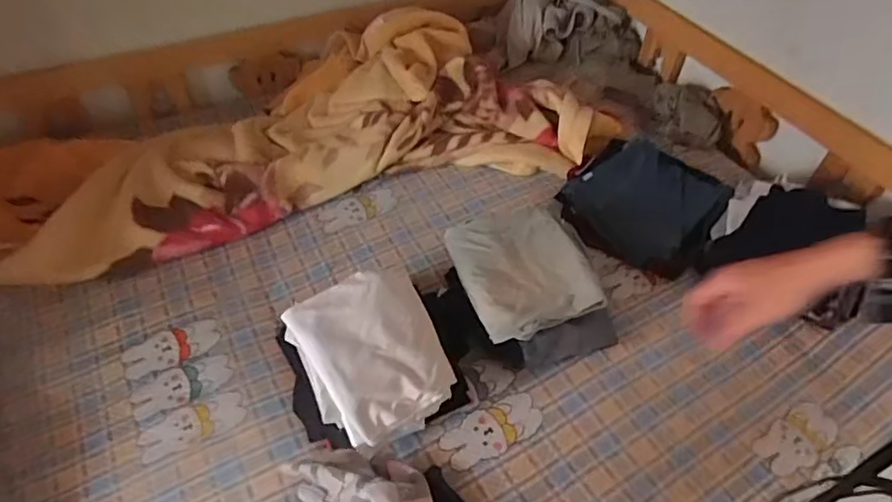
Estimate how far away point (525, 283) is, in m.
1.143
